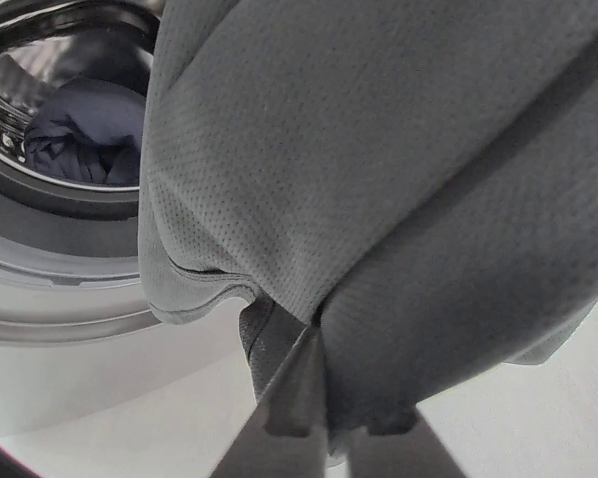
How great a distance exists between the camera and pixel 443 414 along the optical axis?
0.508 metres

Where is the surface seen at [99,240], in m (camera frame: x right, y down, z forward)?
(-0.149, 0.007, 0.194)

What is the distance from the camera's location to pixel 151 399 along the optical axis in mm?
396

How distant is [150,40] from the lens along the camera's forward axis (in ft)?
0.936

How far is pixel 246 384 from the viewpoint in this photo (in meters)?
0.472

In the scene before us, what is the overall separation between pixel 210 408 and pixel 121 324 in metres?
0.285

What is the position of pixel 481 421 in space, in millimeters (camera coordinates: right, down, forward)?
(371, 415, 505)

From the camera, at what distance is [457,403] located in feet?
1.736

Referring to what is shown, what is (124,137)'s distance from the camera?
0.242 m

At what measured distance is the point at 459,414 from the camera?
0.512 metres

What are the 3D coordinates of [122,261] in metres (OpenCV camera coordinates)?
(-0.128, 0.021, 0.195)

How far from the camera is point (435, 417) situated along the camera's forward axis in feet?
1.642

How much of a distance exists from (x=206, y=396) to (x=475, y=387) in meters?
0.559

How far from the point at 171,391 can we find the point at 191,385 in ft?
0.107

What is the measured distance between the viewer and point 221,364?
0.480 m
